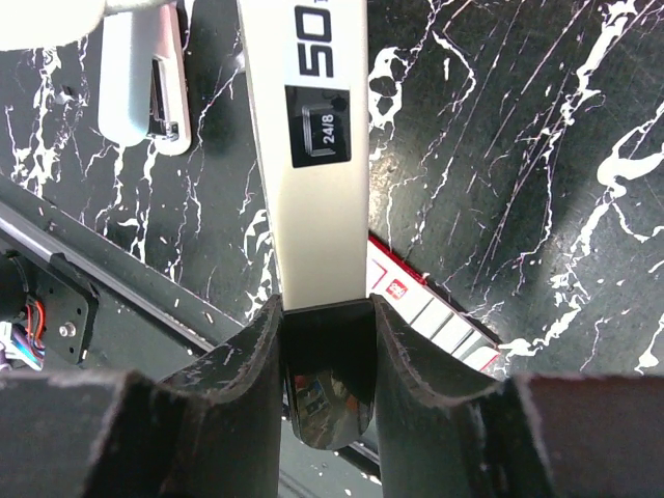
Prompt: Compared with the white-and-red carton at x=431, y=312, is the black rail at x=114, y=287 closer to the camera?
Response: no

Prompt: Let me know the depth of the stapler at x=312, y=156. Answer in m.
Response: about 0.102 metres

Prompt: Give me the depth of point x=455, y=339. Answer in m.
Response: about 0.225 metres

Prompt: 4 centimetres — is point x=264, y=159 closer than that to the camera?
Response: no

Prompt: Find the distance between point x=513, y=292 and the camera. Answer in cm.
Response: about 21.6 centimetres

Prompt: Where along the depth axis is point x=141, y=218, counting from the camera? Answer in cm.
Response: about 32.1 centimetres

